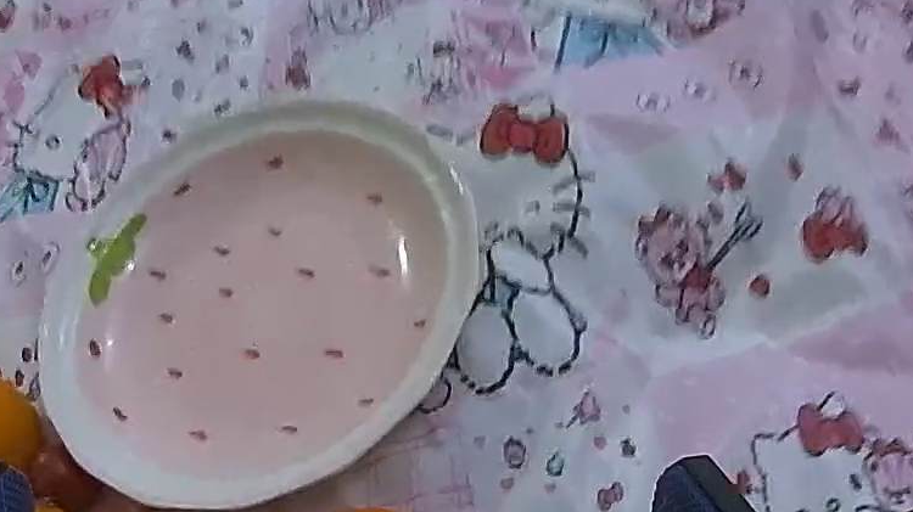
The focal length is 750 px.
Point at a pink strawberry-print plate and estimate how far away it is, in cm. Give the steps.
Pixel: (269, 291)
Edge pixels: (60, 433), (459, 180)
Size in pixels = √((459 − 60)² + (433 − 180)²) = 472 px
Physical size ≈ 19.4 cm
Distance = focal length × physical size / size in pixels = 750 × 19.4 / 472 = 30.8 cm
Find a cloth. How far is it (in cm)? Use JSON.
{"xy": [899, 153], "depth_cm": 24.0}
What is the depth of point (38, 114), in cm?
44.7
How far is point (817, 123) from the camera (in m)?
0.262
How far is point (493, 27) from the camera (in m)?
0.365
